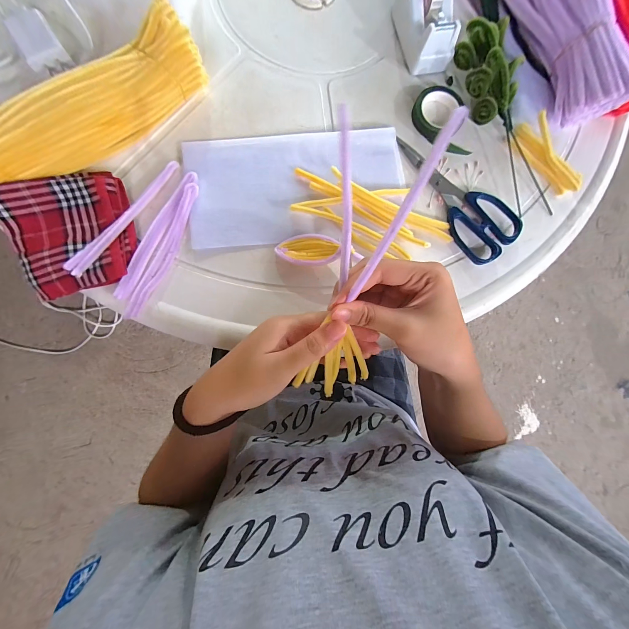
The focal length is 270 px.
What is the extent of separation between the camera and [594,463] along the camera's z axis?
1.068 m

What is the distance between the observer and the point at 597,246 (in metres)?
1.176

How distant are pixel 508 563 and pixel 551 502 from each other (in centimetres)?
9.6

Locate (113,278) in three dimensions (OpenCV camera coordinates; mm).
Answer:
(-193, -34, 255)

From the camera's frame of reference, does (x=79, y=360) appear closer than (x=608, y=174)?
No

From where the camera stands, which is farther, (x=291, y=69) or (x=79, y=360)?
(x=79, y=360)

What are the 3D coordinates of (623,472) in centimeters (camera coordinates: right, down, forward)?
(125.4, 64.3, 108.0)

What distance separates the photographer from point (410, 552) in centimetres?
18.0

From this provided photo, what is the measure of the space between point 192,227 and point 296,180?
0.123m

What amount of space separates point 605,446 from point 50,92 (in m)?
1.772

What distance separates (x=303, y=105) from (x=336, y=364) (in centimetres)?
29.7

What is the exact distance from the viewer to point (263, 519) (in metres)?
0.203

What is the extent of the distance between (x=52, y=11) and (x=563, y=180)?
0.599m

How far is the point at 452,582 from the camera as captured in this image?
0.163m

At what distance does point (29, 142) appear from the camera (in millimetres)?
237

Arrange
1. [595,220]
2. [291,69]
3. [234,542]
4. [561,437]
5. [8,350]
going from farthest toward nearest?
[595,220]
[561,437]
[8,350]
[291,69]
[234,542]

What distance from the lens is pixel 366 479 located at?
0.233m

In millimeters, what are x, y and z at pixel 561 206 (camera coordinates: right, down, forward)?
(299, -131, 323)

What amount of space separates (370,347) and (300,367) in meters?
0.073

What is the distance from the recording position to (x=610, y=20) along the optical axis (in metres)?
0.280

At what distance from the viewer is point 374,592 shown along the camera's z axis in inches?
6.30

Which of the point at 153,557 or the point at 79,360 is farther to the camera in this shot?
the point at 79,360

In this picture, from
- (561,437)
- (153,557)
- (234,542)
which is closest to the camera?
(234,542)
